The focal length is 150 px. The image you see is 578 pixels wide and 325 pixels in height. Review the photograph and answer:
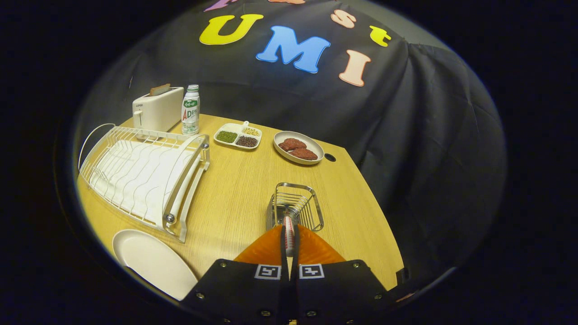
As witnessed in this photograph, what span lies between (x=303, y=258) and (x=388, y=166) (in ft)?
3.037

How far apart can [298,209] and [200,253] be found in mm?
205

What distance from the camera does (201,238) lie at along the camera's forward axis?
0.601ft

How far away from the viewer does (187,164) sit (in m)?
0.203

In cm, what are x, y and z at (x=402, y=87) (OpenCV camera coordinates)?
(72.2, -61.3, 62.0)

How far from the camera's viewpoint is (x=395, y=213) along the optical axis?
708 millimetres

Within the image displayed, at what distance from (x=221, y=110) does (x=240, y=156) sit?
1.597 ft

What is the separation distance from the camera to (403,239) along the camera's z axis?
581 millimetres

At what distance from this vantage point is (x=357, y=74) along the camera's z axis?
62.4cm

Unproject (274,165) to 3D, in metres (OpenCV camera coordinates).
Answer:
(-0.051, -0.009, 0.416)

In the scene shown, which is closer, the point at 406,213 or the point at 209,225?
the point at 209,225

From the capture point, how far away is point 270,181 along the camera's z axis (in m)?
0.357

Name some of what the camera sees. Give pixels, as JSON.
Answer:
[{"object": "dish rack", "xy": [144, 174]}, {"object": "wire basket", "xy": [295, 205]}, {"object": "spoon", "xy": [289, 235]}, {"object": "plate", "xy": [151, 262]}]

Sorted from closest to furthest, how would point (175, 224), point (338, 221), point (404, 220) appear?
point (175, 224) < point (338, 221) < point (404, 220)

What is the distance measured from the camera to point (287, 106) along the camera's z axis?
723mm

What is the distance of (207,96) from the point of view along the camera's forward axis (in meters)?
0.600

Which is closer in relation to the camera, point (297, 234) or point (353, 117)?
point (297, 234)

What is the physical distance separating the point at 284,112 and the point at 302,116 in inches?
4.09
